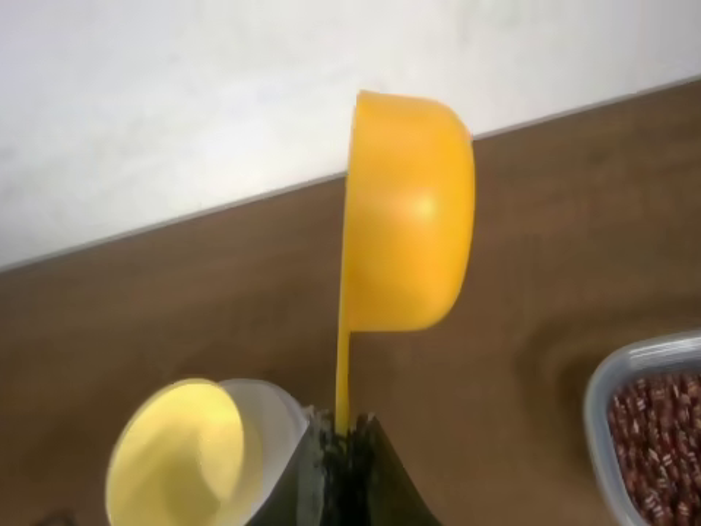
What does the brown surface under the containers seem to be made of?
It seems to be made of wood or a wood-look material.
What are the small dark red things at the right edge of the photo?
They look like dried beans.
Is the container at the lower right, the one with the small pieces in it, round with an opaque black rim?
No, it has a clear or greyish rim and straight sides with a rounded corner.
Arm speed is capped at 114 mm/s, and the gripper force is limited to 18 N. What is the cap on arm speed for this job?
The arm speed is capped at 114 mm/s.
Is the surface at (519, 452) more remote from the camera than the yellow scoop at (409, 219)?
Yes
